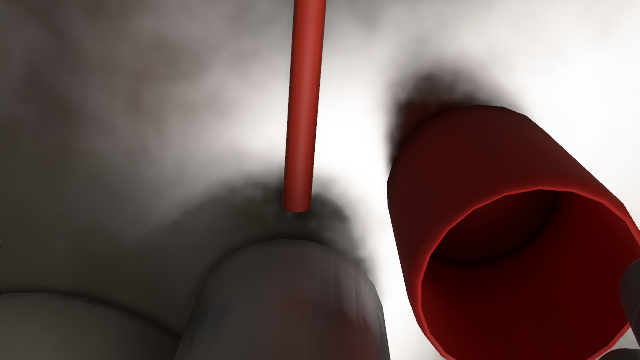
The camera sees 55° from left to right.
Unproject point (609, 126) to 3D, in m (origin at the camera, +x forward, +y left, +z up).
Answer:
(0.333, -0.158, 0.029)

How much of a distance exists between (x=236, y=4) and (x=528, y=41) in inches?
5.97

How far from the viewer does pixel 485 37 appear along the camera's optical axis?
12.40 inches

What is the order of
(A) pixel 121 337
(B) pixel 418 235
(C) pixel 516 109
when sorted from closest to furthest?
(B) pixel 418 235
(C) pixel 516 109
(A) pixel 121 337

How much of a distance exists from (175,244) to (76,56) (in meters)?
0.120

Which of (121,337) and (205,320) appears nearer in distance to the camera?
(205,320)

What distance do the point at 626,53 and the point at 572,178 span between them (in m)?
0.120

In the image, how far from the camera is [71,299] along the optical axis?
1.203 feet

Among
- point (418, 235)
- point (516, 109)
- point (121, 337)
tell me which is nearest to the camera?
point (418, 235)

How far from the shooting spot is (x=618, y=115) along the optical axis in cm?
33.0

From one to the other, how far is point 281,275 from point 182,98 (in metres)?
0.109

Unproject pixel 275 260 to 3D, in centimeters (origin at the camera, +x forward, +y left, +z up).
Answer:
(33.7, 2.5, -4.5)

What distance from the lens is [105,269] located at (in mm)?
370

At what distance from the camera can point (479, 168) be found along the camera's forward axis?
254 mm

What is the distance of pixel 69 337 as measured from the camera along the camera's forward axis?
335 mm

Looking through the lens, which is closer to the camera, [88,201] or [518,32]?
[518,32]

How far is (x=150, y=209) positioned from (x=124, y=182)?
0.021m

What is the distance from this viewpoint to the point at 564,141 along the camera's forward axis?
0.336 metres

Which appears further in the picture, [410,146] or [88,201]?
[88,201]

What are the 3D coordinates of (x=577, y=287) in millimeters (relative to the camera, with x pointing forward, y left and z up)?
(300, -127, -53)

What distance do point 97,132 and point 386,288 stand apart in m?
0.192

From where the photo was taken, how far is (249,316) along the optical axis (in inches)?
11.49

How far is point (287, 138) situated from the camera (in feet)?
1.071
